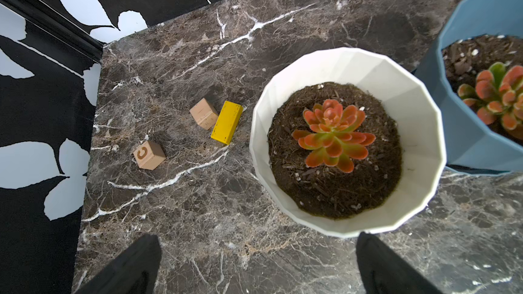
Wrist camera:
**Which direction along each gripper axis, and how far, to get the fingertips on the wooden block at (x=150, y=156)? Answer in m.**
The hand-frame displacement from the fingertips to the wooden block at (x=150, y=156) is 0.162 metres to the left, 0.088 metres down and 0.195 metres forward.

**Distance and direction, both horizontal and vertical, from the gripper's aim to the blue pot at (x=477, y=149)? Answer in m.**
Shift it 0.165 metres to the right and 0.005 metres up.

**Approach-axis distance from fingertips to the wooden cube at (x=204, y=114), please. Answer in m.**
Roughly 0.217 metres ahead of the tips.

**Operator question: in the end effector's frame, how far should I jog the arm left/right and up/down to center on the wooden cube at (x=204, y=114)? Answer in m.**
The alignment correction needed for the wooden cube at (x=204, y=114) in gripper coordinates is 0.078 metres to the left and 0.033 metres down.

